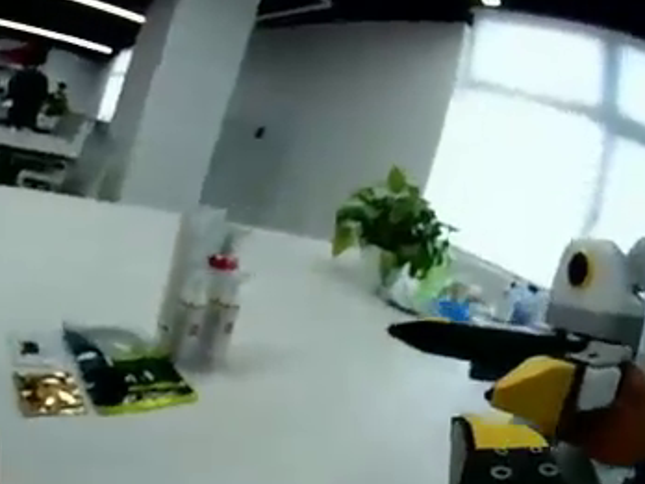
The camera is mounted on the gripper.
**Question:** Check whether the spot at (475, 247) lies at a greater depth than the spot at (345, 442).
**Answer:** yes

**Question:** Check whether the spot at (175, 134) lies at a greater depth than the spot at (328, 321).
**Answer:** yes

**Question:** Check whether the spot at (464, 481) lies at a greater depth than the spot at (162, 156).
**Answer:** no

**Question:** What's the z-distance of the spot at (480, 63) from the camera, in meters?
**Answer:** 2.44m

